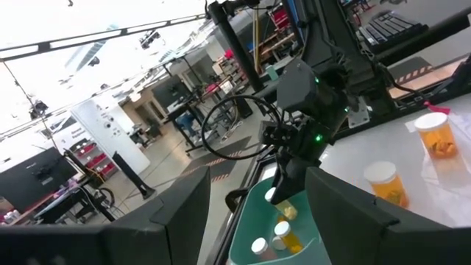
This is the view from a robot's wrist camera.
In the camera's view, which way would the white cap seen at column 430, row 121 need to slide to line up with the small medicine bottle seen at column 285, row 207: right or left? left
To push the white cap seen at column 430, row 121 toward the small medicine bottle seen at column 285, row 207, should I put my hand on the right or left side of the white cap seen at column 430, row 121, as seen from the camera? right
